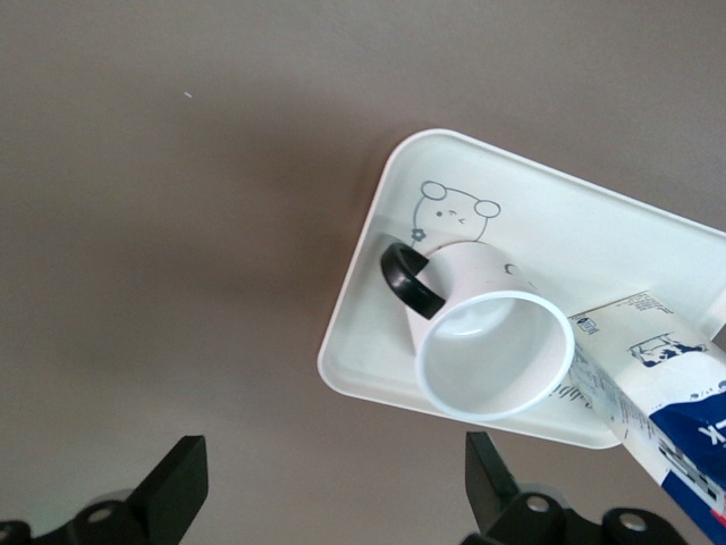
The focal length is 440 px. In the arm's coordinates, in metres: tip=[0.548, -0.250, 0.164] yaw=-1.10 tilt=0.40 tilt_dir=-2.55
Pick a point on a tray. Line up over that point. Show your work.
Tray: pixel (374, 341)
Where the gripper would land: (338, 252)
Error right in the image: about 0.025 m
Error up in the image: about -0.076 m
Image right, in the arm's axes = (cos(yaw), sin(yaw)) = (cos(-1.10), sin(-1.10)) = (0.454, -0.891)
Image up, in the arm's axes = (-sin(yaw), cos(yaw)) = (0.891, 0.454)
Move = error right * image right + error up * image up = 0.025 * (0.454, -0.891) + (-0.076) * (0.891, 0.454) = (-0.056, -0.057) m
Goal = tip + move = (0.548, -0.250) + (-0.056, -0.057) = (0.492, -0.307) m
Length of the move = sqrt((-0.056)^2 + (-0.057)^2) = 0.080 m
Already lined up (within 0.02 m)? 0.080 >= 0.02, so no
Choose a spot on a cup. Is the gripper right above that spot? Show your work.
Cup: pixel (489, 341)
Where the gripper would land: (338, 252)
Error right in the image: about 0.117 m
Error up in the image: about -0.077 m
Image right, in the arm's axes = (cos(yaw), sin(yaw)) = (cos(-1.10), sin(-1.10)) = (0.454, -0.891)
Image up, in the arm's axes = (-sin(yaw), cos(yaw)) = (0.891, 0.454)
Move = error right * image right + error up * image up = 0.117 * (0.454, -0.891) + (-0.077) * (0.891, 0.454) = (-0.015, -0.139) m
Goal = tip + move = (0.548, -0.250) + (-0.015, -0.139) = (0.533, -0.389) m
Length of the move = sqrt((-0.015)^2 + (-0.139)^2) = 0.140 m
Lined up (within 0.02 m)? 0.140 >= 0.02, so no
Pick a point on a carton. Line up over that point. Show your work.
Carton: pixel (669, 408)
Where the gripper would land: (338, 252)
Error right in the image: about 0.191 m
Error up in the image: about -0.058 m
Image right, in the arm's axes = (cos(yaw), sin(yaw)) = (cos(-1.10), sin(-1.10)) = (0.454, -0.891)
Image up, in the arm's axes = (-sin(yaw), cos(yaw)) = (0.891, 0.454)
Move = error right * image right + error up * image up = 0.191 * (0.454, -0.891) + (-0.058) * (0.891, 0.454) = (0.035, -0.197) m
Goal = tip + move = (0.548, -0.250) + (0.035, -0.197) = (0.583, -0.447) m
Length of the move = sqrt(0.035^2 + (-0.197)^2) = 0.200 m
Already lined up (within 0.02 m)? 0.200 >= 0.02, so no
